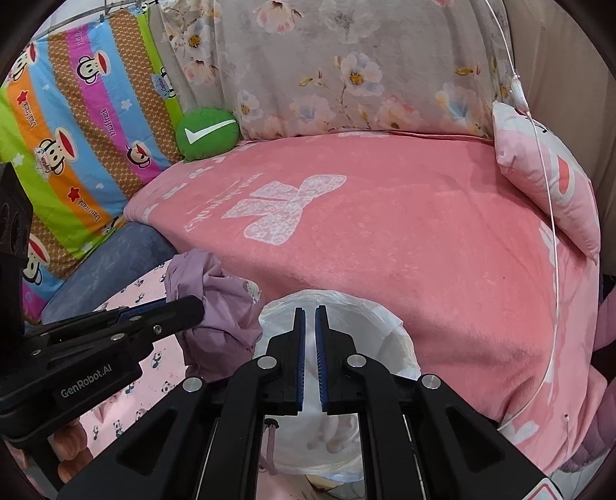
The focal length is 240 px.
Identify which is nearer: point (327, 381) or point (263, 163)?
point (327, 381)

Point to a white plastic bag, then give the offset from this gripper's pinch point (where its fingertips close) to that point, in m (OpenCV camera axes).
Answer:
[389, 338], offset (0.099, 0.063, 0.147)

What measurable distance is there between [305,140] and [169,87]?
840 millimetres

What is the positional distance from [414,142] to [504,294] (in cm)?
58.5

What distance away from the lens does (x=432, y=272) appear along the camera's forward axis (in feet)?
0.968

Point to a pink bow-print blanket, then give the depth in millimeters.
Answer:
(385, 238), 364 millimeters

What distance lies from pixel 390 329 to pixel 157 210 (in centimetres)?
79.0

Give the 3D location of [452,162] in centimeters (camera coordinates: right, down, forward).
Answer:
(36.5, -24.7, 49.5)

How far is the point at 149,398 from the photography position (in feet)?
0.861

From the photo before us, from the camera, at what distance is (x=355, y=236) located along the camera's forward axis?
38.3 centimetres

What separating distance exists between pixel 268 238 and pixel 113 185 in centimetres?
94.1

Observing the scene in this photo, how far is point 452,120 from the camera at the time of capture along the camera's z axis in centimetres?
56.8

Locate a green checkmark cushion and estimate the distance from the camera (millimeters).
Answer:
[205, 133], 1008 millimeters

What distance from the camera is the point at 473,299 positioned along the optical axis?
0.249 meters

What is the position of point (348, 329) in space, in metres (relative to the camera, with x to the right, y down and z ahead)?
(0.061, 0.110, 0.359)

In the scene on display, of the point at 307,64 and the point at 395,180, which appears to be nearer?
the point at 395,180

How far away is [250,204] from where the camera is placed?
1.775 feet

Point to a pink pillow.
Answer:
(555,184)

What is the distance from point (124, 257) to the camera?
0.657 metres

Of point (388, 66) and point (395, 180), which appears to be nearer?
point (395, 180)

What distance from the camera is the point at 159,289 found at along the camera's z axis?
45.5 centimetres
